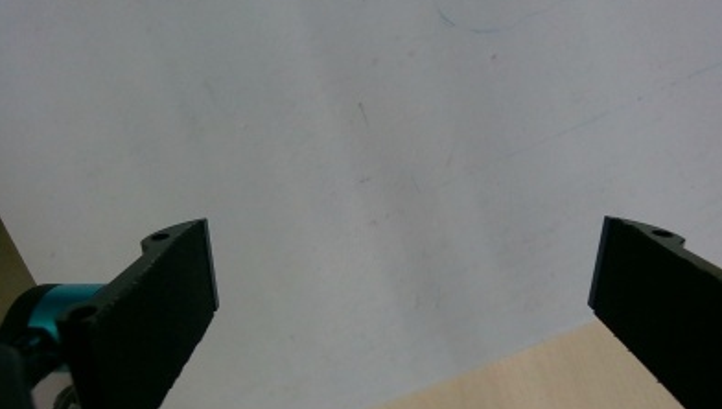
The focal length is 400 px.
Which is closer: point <91, 186>, point <627, 293>?
=> Point <627, 293>.
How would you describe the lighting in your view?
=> Dim and fairly even
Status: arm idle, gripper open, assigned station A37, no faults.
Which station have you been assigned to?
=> Station A37
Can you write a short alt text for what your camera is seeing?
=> Two black gripper fingers are held open over a scuffed white surface, with pale wood at one corner.
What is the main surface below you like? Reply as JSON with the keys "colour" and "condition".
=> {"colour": "white", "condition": "scuffed, with faint marks"}
